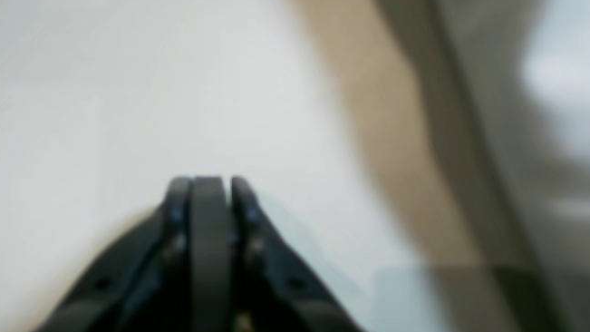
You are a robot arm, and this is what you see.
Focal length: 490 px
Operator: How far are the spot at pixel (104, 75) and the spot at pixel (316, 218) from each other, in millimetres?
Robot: Best guess: 61 millimetres.
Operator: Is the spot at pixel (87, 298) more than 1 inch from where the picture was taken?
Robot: yes
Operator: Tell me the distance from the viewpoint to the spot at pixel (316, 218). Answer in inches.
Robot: I'd say 4.7 inches.
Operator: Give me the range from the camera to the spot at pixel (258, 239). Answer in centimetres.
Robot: The camera is 9.5 centimetres from the spot at pixel (258, 239).
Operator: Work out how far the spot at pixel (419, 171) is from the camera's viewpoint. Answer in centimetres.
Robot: 12.6 centimetres, roughly.
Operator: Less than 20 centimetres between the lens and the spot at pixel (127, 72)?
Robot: yes
